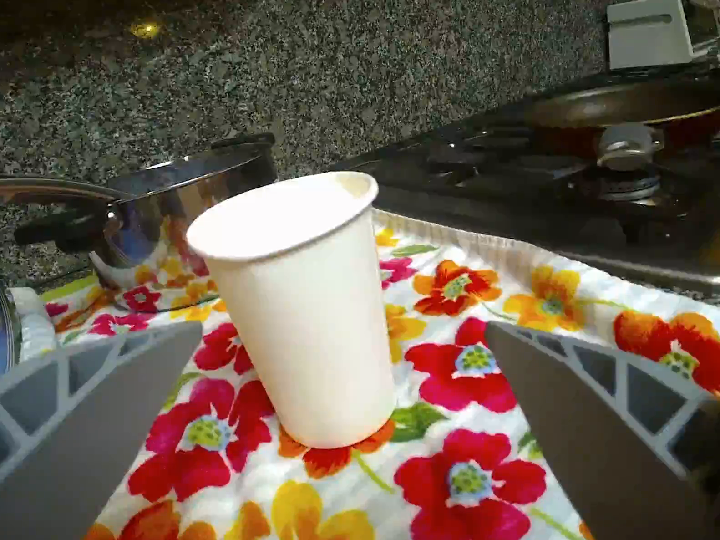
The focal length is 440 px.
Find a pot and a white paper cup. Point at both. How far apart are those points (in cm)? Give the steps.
Pot: pixel (129, 223), depth ≈ 33.3 cm
White paper cup: pixel (287, 249), depth ≈ 14.8 cm
Difference across the image ≈ 14.6 cm
Depth difference = 33.3 − 14.8 = 18.5 cm
Straight-line distance = √(difference across the image² + depth difference²) = √(14.6² + 18.5²) = 23.6 cm
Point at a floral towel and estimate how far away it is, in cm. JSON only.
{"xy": [433, 537], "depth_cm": 13.9}
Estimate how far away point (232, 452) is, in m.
0.197
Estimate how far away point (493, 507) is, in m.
0.144
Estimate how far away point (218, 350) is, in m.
0.288
